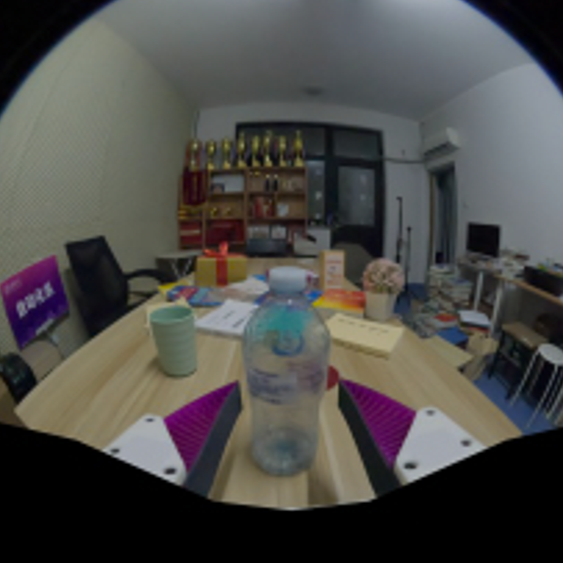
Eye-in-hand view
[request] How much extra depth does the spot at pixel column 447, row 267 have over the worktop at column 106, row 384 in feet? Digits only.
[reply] 5.9
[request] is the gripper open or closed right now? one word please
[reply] open
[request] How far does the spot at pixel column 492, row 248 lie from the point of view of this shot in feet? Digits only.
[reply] 5.9
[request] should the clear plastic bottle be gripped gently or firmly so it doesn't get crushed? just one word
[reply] gently
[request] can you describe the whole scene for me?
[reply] it's a cluttered office seen through a wide fisheye lens, with a gripper reaching over a light wooden table. a clear plastic bottle stands up front, with a green cup, papers, a gift box and a potted flower arrangement around it. behind that there's a shelf topped with gold trophies, and more stuff is piled up on the right.
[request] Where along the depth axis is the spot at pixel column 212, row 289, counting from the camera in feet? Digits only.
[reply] 2.8
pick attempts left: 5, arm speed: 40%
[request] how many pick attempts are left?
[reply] 5 pick attempts
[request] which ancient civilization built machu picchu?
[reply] machu picchu was built by the inca.
